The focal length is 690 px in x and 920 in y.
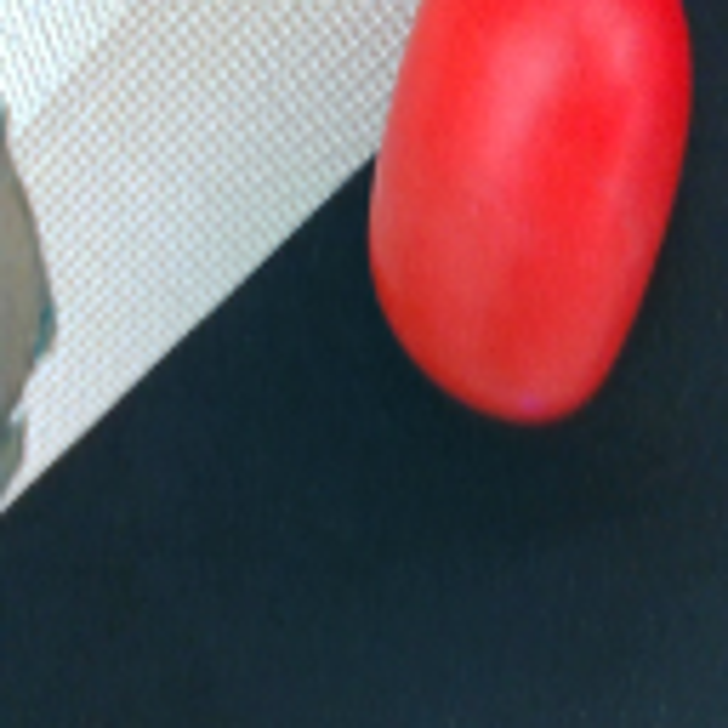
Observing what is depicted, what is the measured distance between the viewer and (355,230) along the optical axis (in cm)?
14.7

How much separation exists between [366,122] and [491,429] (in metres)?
0.061

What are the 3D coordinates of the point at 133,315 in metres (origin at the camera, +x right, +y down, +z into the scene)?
(-0.051, -0.009, 0.155)

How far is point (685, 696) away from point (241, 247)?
146mm

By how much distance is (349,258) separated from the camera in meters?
0.149

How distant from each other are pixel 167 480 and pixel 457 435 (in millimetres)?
71

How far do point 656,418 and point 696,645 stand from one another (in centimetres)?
5.4

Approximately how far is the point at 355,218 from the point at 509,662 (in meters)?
0.099

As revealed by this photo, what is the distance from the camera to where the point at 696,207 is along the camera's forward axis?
0.143m

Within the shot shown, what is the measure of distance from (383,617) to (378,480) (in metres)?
0.032

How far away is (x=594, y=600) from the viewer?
17.7 cm

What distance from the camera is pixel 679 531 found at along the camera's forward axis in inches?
6.69

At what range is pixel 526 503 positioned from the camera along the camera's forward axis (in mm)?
169

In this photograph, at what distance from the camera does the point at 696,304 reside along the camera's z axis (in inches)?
5.91

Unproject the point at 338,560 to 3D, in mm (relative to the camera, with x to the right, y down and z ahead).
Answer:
(-6, 36, 177)

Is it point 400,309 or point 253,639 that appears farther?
point 253,639

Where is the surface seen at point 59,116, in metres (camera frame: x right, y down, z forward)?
(-0.061, -0.038, 0.141)

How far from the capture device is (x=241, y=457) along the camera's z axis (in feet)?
0.549

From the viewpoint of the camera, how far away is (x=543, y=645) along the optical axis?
0.599ft

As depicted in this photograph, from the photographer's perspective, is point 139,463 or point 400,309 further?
point 139,463
